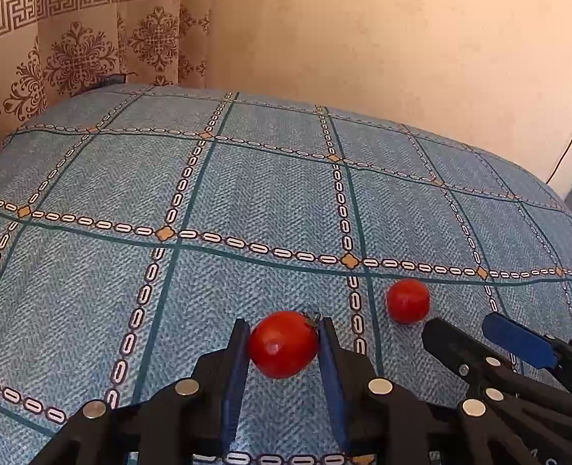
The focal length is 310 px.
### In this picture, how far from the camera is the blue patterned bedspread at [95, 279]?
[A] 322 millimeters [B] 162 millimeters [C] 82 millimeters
[B] 162 millimeters

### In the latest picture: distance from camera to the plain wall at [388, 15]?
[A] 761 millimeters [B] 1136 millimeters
[A] 761 millimeters

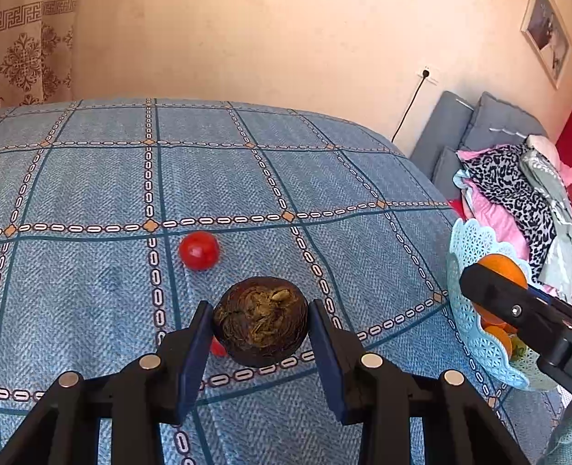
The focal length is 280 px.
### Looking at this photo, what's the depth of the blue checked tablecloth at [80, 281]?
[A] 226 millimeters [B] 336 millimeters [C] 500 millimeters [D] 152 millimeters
[D] 152 millimeters

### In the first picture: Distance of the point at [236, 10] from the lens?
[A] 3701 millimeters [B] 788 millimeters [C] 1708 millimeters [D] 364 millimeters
[B] 788 millimeters

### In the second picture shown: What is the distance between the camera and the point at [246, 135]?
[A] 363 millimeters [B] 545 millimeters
[A] 363 millimeters

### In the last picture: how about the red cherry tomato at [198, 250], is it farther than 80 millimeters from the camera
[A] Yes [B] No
[A] Yes

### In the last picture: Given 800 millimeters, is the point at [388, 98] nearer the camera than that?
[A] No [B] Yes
[A] No

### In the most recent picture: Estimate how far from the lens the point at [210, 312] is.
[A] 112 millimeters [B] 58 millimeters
[A] 112 millimeters

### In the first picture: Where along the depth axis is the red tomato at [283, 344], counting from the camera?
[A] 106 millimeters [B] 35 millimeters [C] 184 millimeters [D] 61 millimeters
[A] 106 millimeters

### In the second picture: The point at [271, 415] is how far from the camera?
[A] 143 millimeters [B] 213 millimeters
[A] 143 millimeters

